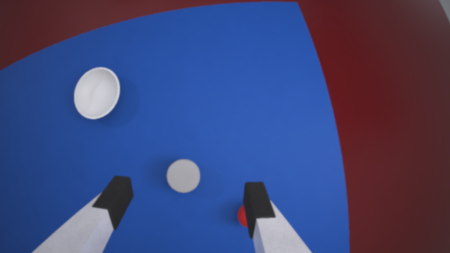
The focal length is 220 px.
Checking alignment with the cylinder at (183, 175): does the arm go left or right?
Left for the cylinder at (183, 175).
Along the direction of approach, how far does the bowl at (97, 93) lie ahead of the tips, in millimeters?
Around 232 mm to go.
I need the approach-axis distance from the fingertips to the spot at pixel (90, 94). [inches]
Roughly 9 in.
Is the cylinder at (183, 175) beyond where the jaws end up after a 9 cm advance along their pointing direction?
Yes.
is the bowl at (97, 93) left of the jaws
Yes.
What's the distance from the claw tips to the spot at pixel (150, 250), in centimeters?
28 cm away.
